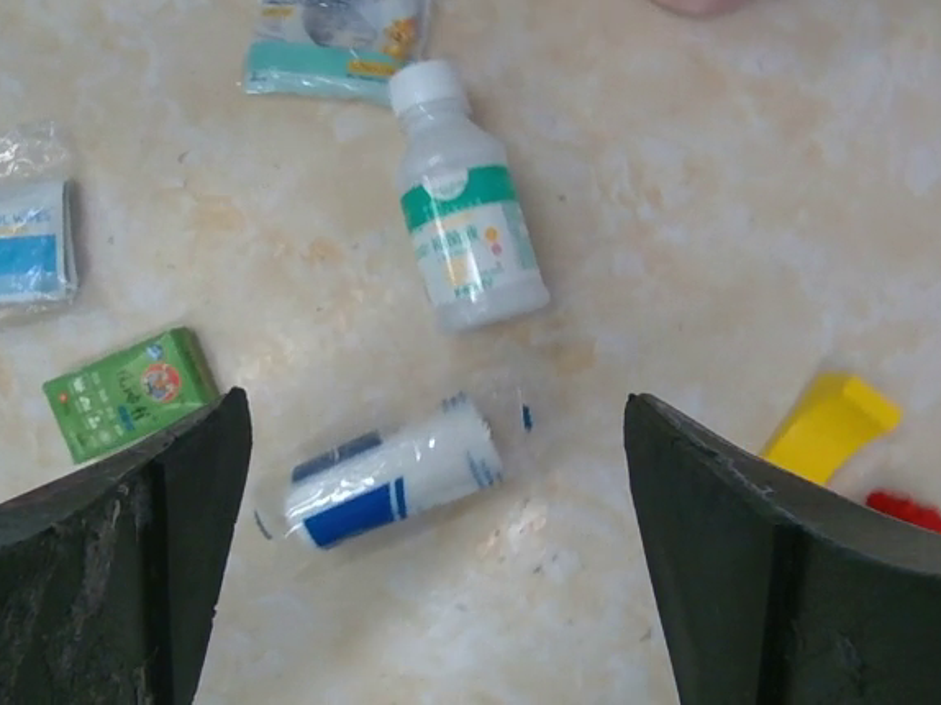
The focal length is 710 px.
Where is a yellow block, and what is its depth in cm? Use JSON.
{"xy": [843, 413], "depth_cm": 27.4}
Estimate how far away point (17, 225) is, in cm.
28.7
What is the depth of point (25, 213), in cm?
28.8
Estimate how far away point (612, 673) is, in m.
0.287
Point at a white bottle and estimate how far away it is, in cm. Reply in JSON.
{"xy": [466, 225], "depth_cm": 25.1}
